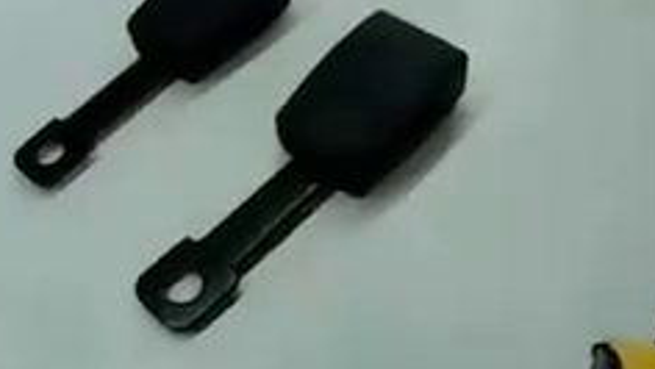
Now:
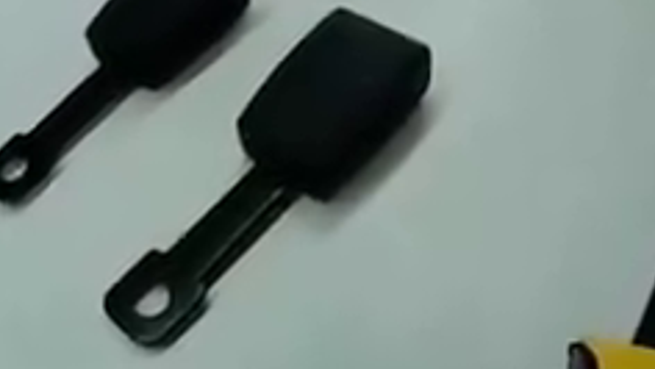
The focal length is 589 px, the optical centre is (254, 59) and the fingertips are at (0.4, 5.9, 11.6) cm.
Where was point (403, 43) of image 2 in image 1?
[441, 47]
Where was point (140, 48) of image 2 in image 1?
[180, 42]
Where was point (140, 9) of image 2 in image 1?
[180, 4]
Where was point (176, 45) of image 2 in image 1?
[216, 41]
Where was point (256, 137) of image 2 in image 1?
[294, 132]
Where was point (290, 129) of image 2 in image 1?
[326, 126]
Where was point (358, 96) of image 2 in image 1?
[395, 97]
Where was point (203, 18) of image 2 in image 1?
[244, 15]
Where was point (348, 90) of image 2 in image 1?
[385, 91]
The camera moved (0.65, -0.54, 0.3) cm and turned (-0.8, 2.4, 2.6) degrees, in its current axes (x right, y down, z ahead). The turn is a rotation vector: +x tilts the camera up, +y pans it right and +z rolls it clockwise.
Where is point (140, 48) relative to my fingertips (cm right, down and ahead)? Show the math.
In image 1: (180, 42)
Lens distortion: too large to triangulate
Estimated depth: about 26.1 cm
Right of the camera = (x - centre x) * depth / focal length = (140 - 254) * 26.1 / 589 = -5.1 cm
Down from the camera = (y - centre y) * depth / focal length = (48 - 59) * 26.1 / 589 = -0.5 cm
Offset = (right, down, depth) - fingertips = (-5.1, -0.5, 26.1) - (0.4, 5.9, 11.6) = (-5.5, -6.4, 14.5) cm
If I closed now, would that point be between the fingertips? no
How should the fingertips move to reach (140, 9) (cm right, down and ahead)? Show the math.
In image 1: (180, 4)
Lens distortion: too large to triangulate
Estimated depth: about 27.1 cm
Right of the camera = (x - centre x) * depth / focal length = (140 - 254) * 27.1 / 589 = -5.2 cm
Down from the camera = (y - centre y) * depth / focal length = (9 - 59) * 27.1 / 589 = -2.3 cm
Offset = (right, down, depth) - fingertips = (-5.2, -2.3, 27.1) - (0.4, 5.9, 11.6) = (-5.6, -8.2, 15.5) cm
If I closed now, would that point be between the fingertips? no
